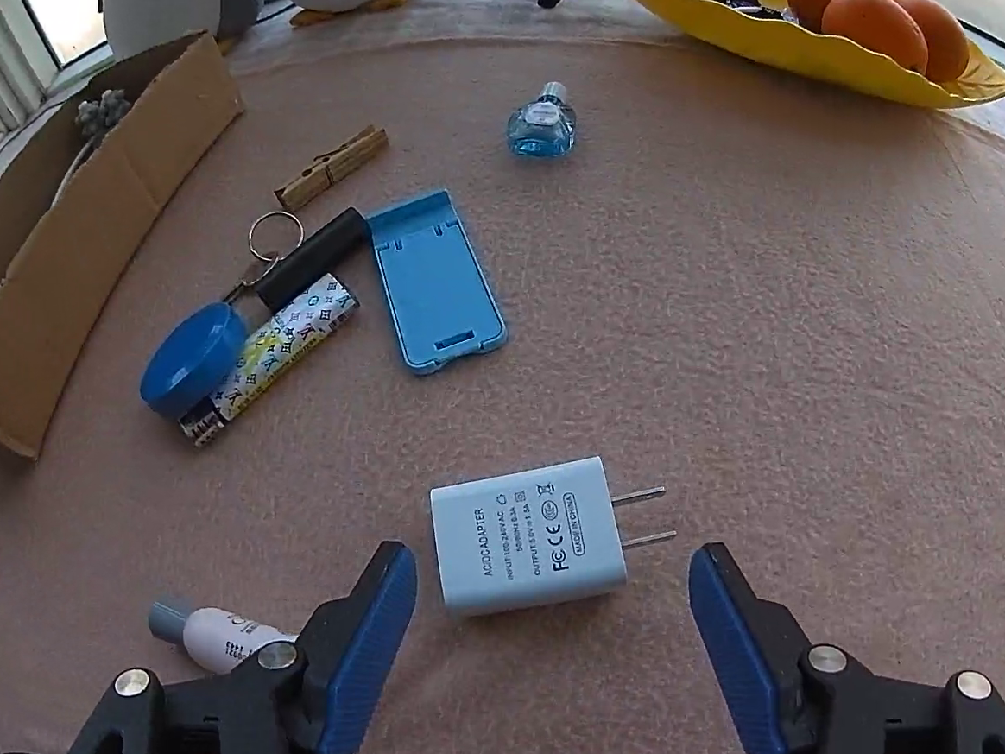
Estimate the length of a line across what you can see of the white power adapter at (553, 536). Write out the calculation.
Physical span ≈ 3.5 cm
Opposite edges: (540, 468), (566, 600)
Apparent span = √((566 − 540)² + (600 − 468)²) = 135 px
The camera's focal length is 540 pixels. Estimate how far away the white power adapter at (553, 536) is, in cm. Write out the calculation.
Depth = focal length × physical span / apparent span = 540 × 3.5 / 135 = 14.0 cm
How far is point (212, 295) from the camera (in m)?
0.197
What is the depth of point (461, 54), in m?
0.269
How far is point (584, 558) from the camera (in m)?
0.128
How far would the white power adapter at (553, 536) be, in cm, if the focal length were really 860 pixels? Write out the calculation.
Depth = focal length × physical span / apparent span = 860 × 3.5 / 135 = 22.3 cm
